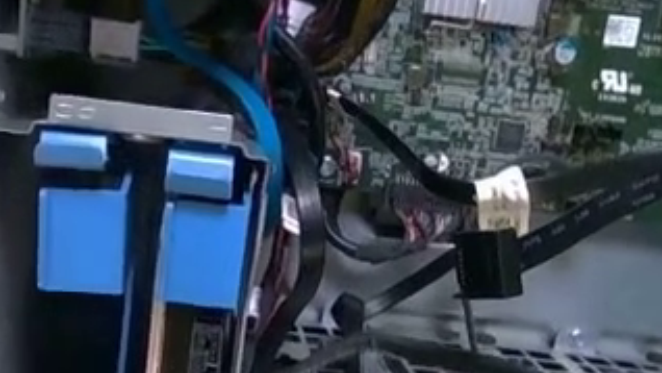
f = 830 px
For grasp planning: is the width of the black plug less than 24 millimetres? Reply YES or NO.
YES
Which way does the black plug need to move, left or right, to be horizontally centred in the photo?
left
